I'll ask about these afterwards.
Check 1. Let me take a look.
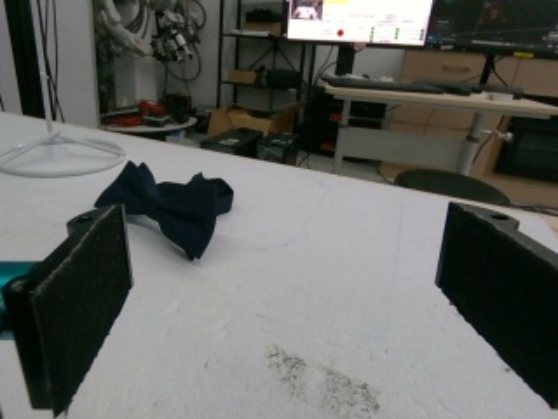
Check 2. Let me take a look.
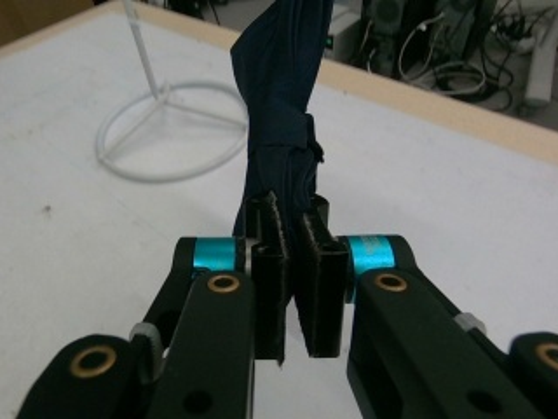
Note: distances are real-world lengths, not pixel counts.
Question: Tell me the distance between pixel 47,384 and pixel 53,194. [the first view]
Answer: It's about 0.305 m.

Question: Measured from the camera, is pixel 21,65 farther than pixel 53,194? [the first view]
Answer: yes

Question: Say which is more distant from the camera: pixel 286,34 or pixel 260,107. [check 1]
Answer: Pixel 260,107 is farther.

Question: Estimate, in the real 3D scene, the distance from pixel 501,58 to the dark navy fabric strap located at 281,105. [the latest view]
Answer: I'd say 1.873 m.

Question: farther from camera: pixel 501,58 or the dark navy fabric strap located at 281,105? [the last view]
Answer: Pixel 501,58 lies farther out.

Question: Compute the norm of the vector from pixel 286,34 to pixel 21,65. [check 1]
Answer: Approximately 1.075 m.

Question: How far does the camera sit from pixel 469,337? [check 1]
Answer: It's 0.208 m away.

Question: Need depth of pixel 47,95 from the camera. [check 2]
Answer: I'd estimate 0.377 m.

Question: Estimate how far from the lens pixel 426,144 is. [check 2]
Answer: Estimated at 0.292 m.

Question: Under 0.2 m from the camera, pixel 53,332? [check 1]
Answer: yes

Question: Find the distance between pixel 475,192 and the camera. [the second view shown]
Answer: Looks like 0.258 m.

